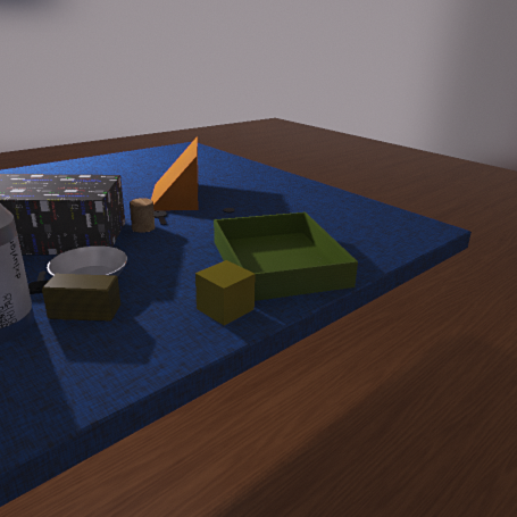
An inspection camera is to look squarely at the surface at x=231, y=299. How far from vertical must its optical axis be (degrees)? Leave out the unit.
90
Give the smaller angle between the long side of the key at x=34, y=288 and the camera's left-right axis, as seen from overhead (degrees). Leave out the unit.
75
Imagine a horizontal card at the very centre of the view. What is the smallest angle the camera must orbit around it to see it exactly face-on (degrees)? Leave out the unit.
64
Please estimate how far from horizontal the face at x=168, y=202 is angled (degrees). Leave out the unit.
90
